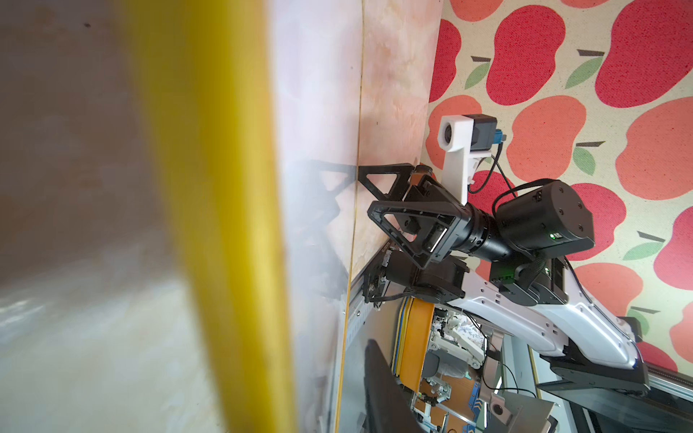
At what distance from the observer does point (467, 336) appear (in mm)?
1210

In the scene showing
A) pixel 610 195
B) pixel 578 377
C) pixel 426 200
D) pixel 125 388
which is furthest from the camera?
pixel 610 195

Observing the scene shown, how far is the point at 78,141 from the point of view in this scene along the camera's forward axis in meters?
0.094

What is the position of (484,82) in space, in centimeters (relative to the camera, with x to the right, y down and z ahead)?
(35.2, -30.1, 60.0)

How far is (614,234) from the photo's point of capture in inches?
21.98

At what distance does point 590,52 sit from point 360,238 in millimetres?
609

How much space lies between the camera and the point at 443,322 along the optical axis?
49.92 inches

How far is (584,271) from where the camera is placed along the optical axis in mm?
604

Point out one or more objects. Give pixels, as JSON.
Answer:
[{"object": "whiteboard", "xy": [210, 187]}]

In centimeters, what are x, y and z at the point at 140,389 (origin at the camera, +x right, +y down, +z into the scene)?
(-11.1, 9.1, 13.3)

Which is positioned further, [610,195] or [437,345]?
[437,345]

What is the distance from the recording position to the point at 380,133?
14.26 inches

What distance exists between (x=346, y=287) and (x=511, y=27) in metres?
0.650

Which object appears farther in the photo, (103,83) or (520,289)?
(520,289)

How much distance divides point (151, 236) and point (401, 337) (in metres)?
0.856

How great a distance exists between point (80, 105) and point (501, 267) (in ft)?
1.209

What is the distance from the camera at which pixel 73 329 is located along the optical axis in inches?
4.10

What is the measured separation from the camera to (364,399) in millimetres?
625
